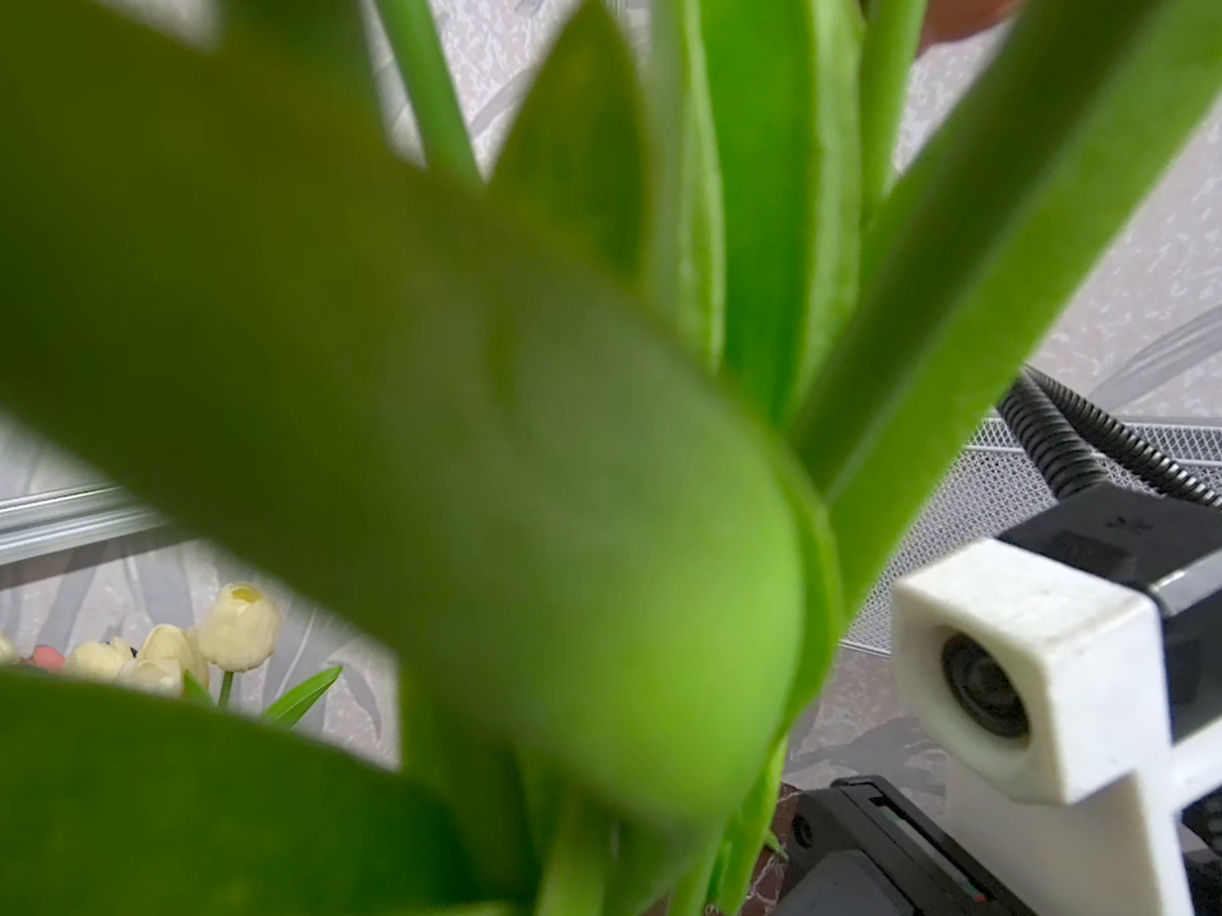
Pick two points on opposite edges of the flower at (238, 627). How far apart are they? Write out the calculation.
Real size ≈ 3.4 cm
Edges: (211, 608), (272, 651)
Size in pixels = √((272 − 211)² + (651 − 608)²) = 75 px
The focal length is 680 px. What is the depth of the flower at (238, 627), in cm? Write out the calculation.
Distance = focal length × real size ÷ size in pixels = 680 × 3.4 ÷ 75 = 30.8 cm
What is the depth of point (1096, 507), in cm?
11.3
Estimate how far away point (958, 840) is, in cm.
15.6
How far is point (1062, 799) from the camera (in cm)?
10.3
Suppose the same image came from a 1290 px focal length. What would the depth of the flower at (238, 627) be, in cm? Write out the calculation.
Distance = focal length × real size ÷ size in pixels = 1290 × 3.4 ÷ 75 = 58.5 cm
